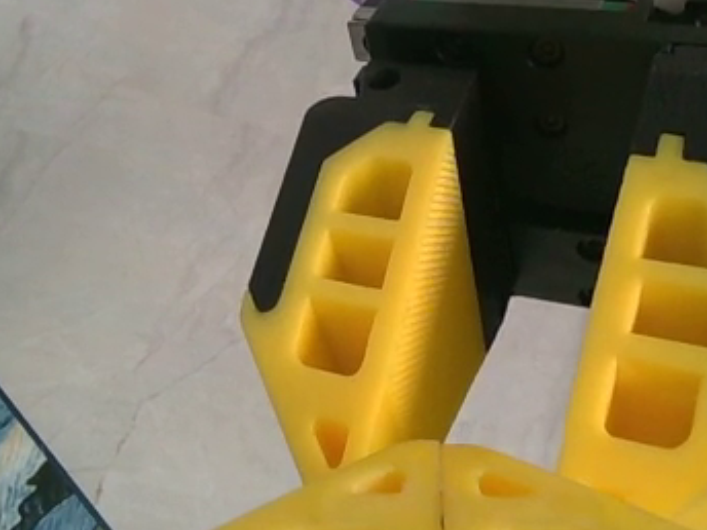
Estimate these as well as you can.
What depth does the camera see the point at (23, 66) at? Answer in a sentence.
From the viewpoint of this photo, the point at (23, 66) is 49.2cm away.
what is distance between the point at (42, 148) and the point at (654, 46)
Answer in a sentence.
Measured in 3D, the distance from the point at (42, 148) to the point at (654, 46) is 40.9cm.
How far is the point at (414, 233) from where the picture was taken? Answer in a sentence.
The estimated depth of the point at (414, 233) from the camera is 11.7cm.
Find the distance between the point at (27, 471) and the camera. Answer in a sentence.
The camera depth at the point at (27, 471) is 29.1cm.
Q: distance between the point at (83, 46) and the point at (27, 471)? Answer in a sentence.
distance from the point at (83, 46) to the point at (27, 471) is roughly 31.8cm
